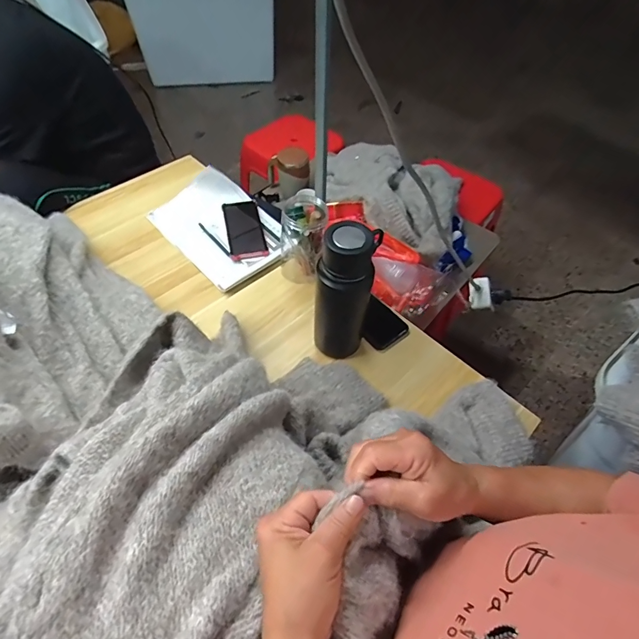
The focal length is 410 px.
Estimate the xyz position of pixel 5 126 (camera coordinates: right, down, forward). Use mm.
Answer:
(-638, -392, 825)

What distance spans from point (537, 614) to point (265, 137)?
1.48 meters

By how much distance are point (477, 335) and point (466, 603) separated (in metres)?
1.41

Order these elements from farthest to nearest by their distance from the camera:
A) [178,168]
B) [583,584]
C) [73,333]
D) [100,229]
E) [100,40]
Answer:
[100,40] → [178,168] → [100,229] → [73,333] → [583,584]

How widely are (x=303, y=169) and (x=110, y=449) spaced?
90.1cm

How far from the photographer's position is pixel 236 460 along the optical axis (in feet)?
1.21

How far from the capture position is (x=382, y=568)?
0.31m

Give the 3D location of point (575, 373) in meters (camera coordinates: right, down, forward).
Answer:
(0.935, 0.197, 1.483)

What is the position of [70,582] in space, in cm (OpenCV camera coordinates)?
(-17.3, 18.3, 28.2)

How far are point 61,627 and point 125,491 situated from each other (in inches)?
3.44

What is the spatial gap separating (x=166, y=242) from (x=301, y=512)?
687 millimetres

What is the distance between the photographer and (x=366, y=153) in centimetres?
114.3

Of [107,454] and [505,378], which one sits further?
[505,378]

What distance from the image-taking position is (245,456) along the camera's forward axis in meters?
0.38

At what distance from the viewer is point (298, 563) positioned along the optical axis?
0.27m

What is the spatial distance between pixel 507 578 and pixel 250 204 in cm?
81.0

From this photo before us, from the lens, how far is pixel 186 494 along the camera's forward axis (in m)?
0.33

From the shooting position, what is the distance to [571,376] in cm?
147.7

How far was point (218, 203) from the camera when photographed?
89.4 centimetres

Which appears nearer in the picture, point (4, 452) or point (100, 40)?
point (4, 452)

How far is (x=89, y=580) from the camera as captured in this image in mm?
287

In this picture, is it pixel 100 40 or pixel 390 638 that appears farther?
pixel 100 40

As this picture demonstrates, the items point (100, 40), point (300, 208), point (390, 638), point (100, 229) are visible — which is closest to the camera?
point (390, 638)
